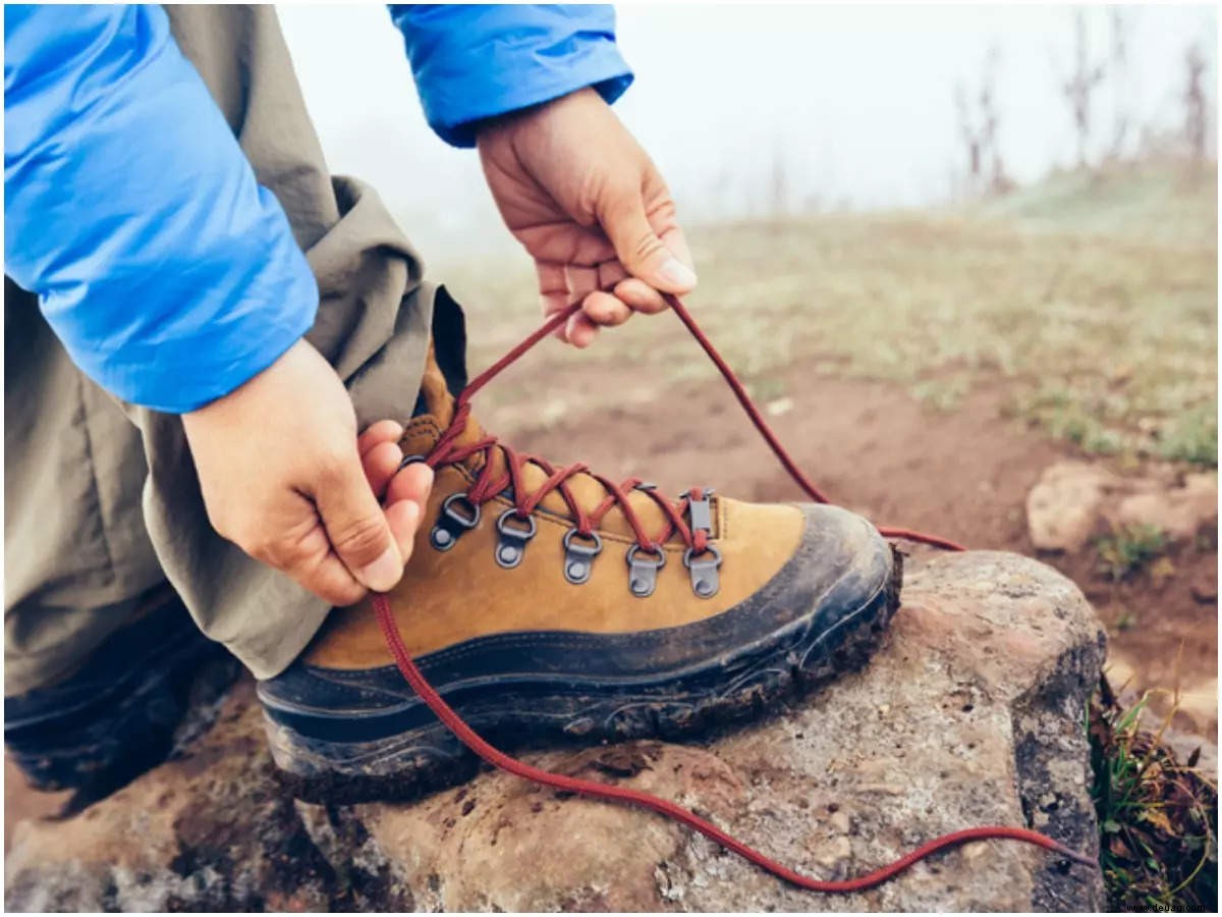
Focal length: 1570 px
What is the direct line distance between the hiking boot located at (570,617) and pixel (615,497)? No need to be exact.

62 mm

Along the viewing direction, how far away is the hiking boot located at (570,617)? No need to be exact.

695 mm

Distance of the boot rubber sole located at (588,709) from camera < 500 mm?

No

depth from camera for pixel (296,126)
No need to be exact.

679 mm

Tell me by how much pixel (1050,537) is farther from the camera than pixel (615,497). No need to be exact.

323 mm

